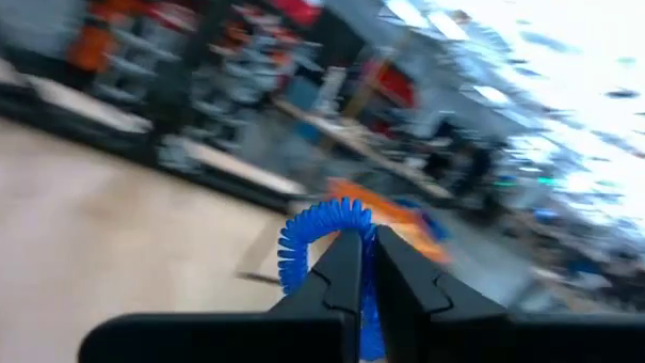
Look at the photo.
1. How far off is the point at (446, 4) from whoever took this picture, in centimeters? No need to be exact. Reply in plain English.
In this image, the depth of the point at (446, 4) is roughly 382 cm.
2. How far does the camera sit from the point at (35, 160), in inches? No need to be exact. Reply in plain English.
Relative to the camera, the point at (35, 160) sits at a depth of 18 in.
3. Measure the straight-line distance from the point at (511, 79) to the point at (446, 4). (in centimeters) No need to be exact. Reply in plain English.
Measured in 3D, the distance from the point at (511, 79) to the point at (446, 4) is 114 cm.
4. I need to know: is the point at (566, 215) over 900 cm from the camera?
No
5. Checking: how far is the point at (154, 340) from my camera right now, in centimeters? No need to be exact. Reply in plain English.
The range from the camera to the point at (154, 340) is 4 cm.
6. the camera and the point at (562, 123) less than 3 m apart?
No
